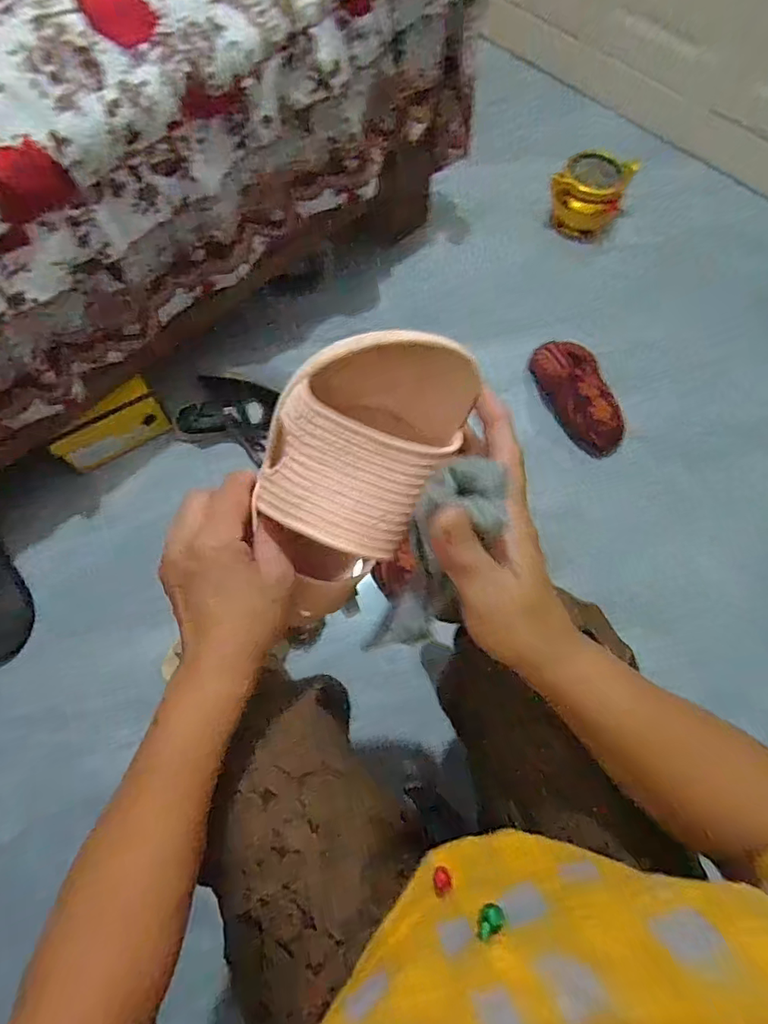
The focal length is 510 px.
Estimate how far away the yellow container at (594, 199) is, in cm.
113.0
